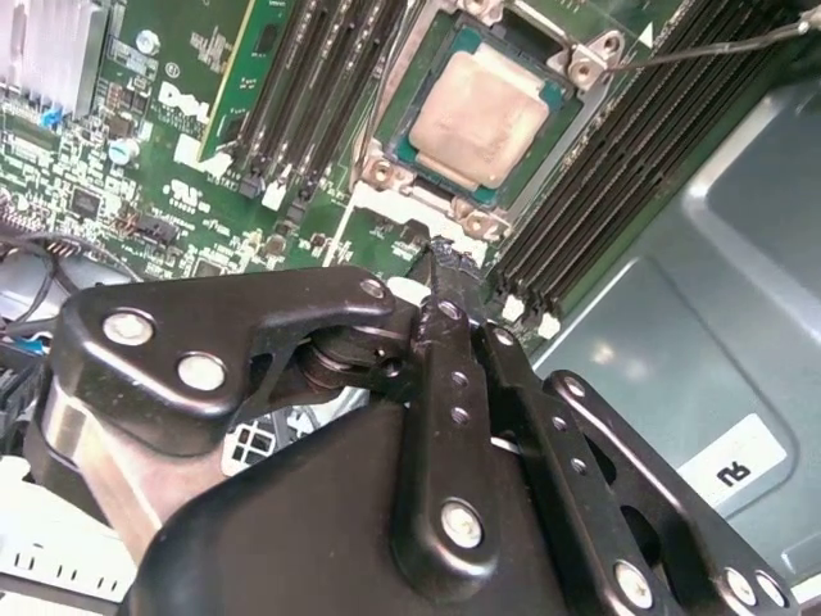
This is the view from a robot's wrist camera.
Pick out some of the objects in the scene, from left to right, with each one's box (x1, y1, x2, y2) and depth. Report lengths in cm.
1. silver heat sink: [0, 0, 108, 117]; 17.6 cm
2. green motherboard: [0, 0, 682, 278]; 17.5 cm
3. green RAM module: [200, 0, 295, 159]; 16.4 cm
4. black memory slot: [235, 0, 312, 168]; 19.8 cm
5. black memory slot: [254, 3, 331, 168]; 18.5 cm
6. black memory slot: [286, 0, 378, 166]; 19.5 cm
7. black memory slot: [304, 1, 403, 193]; 19.3 cm
8. black memory slot: [491, 1, 784, 302]; 19.5 cm

